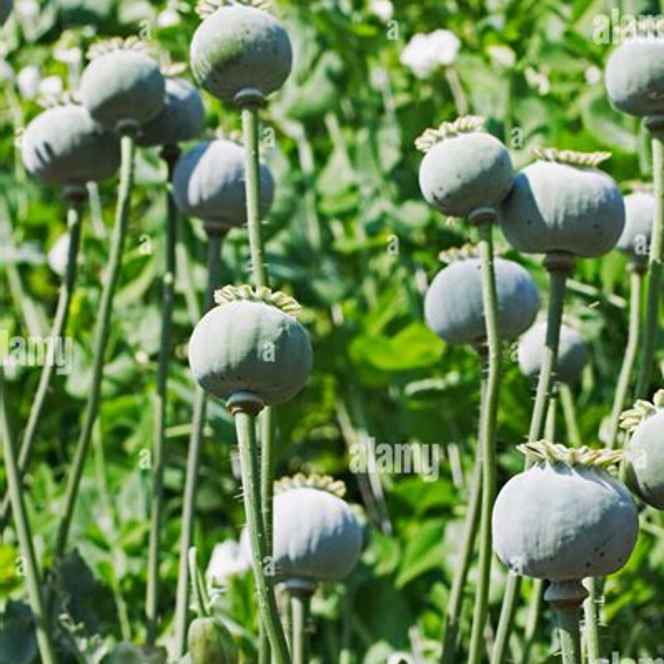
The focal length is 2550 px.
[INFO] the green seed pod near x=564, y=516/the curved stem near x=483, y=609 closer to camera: the green seed pod
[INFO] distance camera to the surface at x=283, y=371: 91 cm
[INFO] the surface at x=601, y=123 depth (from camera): 146 cm
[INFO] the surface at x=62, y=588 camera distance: 119 cm
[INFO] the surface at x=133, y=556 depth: 143 cm
